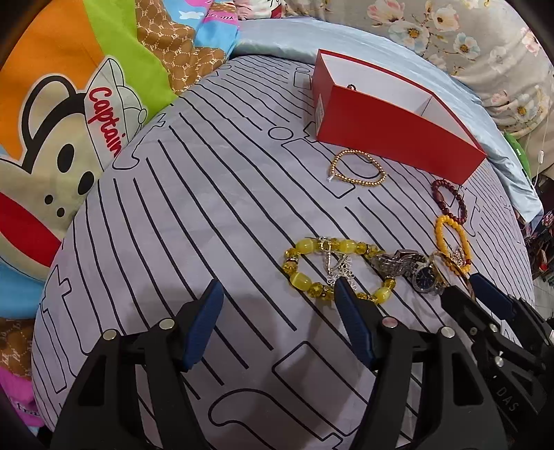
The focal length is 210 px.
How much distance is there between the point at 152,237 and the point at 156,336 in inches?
3.43

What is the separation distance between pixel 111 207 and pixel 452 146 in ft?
1.128

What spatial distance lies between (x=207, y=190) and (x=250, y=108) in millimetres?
128

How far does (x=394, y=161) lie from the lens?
0.208 m

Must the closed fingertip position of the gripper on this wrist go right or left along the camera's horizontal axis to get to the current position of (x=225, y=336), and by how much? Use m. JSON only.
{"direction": "left", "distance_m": 0.030}

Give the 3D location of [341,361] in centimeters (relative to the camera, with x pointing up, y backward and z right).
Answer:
(-8.5, -10.8, 4.0)

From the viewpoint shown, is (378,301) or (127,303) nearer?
(127,303)

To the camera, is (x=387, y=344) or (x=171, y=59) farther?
(x=171, y=59)

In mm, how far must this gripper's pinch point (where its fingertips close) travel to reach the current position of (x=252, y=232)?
37

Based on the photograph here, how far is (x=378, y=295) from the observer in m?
0.129

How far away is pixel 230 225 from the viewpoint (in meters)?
0.146

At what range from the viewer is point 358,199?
173 millimetres

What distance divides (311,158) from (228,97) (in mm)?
144

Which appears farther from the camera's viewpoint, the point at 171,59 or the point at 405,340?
the point at 171,59

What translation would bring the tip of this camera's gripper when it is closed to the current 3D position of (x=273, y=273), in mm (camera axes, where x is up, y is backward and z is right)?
(3, -4, -2)

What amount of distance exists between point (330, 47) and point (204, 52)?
286mm

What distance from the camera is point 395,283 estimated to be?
135 millimetres

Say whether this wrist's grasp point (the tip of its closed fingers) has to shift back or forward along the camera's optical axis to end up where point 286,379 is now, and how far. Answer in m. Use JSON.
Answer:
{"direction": "back", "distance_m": 0.030}

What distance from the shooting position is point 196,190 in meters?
0.156

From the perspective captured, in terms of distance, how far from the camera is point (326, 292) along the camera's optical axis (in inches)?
4.99

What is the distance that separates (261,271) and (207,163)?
103 millimetres

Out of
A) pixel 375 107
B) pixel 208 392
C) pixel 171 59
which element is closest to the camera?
pixel 208 392

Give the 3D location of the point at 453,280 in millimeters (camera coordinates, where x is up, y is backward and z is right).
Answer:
(-52, -145, 167)

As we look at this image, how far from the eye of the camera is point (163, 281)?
0.391 ft

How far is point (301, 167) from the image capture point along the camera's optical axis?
181mm

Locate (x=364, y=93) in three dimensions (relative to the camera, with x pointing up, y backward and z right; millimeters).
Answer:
(114, -149, 76)

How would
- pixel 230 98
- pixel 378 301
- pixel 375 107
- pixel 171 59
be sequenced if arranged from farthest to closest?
1. pixel 171 59
2. pixel 230 98
3. pixel 375 107
4. pixel 378 301
